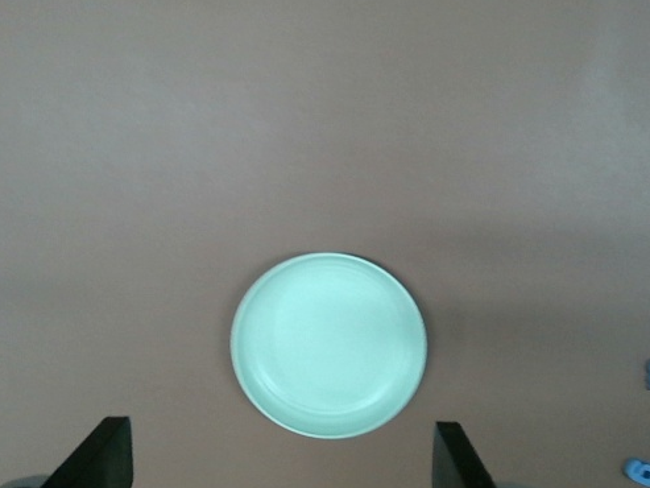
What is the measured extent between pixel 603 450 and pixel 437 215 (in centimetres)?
32.4

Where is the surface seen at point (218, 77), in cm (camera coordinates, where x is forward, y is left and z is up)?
(51.6, 10.8, 16.8)

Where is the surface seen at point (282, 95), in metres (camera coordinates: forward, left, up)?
(0.518, 0.043, 0.150)

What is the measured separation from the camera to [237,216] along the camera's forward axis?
535 millimetres

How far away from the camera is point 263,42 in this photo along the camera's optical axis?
0.511m

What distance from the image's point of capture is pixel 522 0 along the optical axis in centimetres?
50.3

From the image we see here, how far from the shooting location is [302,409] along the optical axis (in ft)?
1.814

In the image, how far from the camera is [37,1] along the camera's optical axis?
1.669ft

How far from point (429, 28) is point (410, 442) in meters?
0.437

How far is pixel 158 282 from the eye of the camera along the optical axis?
0.545m

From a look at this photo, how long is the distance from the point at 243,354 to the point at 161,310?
0.101 metres

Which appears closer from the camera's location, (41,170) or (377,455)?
(41,170)

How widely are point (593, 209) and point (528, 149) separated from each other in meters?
0.093

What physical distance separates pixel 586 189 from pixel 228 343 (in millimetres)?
408

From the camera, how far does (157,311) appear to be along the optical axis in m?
0.549

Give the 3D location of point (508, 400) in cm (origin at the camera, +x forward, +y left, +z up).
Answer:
(55.7, -20.0, -17.1)

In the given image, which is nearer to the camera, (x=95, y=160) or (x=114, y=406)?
(x=95, y=160)

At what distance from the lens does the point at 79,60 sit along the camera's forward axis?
0.515 meters

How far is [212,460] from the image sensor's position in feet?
1.872

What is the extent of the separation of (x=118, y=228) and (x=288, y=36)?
0.266 meters

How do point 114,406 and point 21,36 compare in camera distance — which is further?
point 114,406
